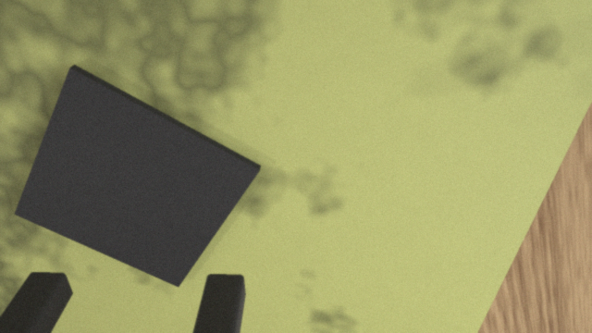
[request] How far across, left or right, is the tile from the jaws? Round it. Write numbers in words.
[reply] left two centimetres
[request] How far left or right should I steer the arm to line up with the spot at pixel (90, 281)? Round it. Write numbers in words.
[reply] left five centimetres
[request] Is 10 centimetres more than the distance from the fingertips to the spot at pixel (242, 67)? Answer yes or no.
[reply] yes
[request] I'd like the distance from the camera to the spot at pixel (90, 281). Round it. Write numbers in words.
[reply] twenty-two centimetres
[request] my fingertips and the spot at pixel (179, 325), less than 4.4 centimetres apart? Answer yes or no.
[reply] no
